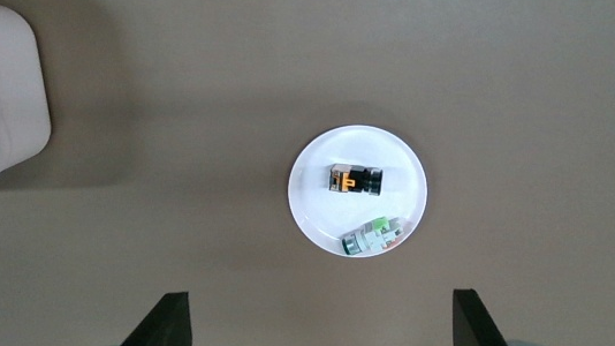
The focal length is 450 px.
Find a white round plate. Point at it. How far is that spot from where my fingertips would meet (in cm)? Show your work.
Where the fingertips would meet: pixel (321, 299), depth ≈ 16.4 cm
White round plate: pixel (326, 215), depth ≈ 61.7 cm
Ahead = object depth − fingertip depth = 61.7 − 16.4 = 45.3 cm
Right of the fingertips ≈ -2.2 cm
Down from the fingertips ≈ 4.8 cm
Straight-line distance = √(ahead² + right² + down²) = √(45.3² + (-2.2)² + 4.8²) = 45.6 cm
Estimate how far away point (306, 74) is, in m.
0.580
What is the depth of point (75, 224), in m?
0.628
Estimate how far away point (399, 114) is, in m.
0.589
